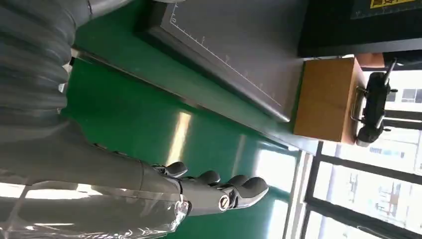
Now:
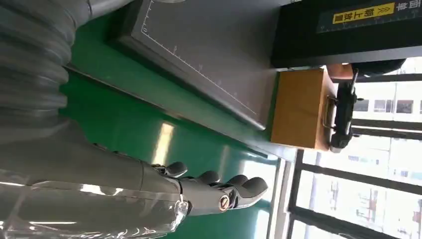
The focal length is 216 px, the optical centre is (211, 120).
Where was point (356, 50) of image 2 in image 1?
[396, 38]
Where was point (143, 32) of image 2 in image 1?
[172, 23]
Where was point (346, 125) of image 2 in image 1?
[378, 119]
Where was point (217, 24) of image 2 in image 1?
[245, 12]
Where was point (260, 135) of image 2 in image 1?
[283, 127]
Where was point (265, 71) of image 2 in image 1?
[292, 61]
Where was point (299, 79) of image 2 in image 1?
[326, 69]
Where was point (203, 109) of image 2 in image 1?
[227, 100]
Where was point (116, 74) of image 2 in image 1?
[144, 66]
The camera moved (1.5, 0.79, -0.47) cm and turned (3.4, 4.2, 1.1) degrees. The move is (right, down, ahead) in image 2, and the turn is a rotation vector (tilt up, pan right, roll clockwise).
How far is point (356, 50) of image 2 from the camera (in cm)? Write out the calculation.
Same point in image 1: (396, 38)
Lens distortion: small
With the camera's turn undone = (396, 38) rotated by (-3.4, -4.2, -1.1) degrees = (366, 53)
Parallax in x = 366 - 356 = 10 px
Pixels from centre = 366 - 211 = 155 px
Depth = (focal length * move right - pixels from centre * move ahead) / parallax = (216 * 1.5 - 155 * (-0.47)) / 10 = (324 - (-72.85)) / 10 = 396.85 / 10 = 39.7 cm
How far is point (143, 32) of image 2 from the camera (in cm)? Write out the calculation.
Same point in image 1: (172, 23)
Lens distortion: small
With the camera's turn undone = (172, 23) rotated by (-3.4, -4.2, -1.1) degrees = (155, 38)
Parallax in x = 155 - 143 = 12 px
Pixels from centre = 155 - 211 = -56 px
Depth = (focal length * move right - pixels from centre * move ahead) / parallax = (216 * 1.5 - (-56) * (-0.47)) / 12 = (324 - 26.32) / 12 = 297.68 / 12 = 24.8 cm
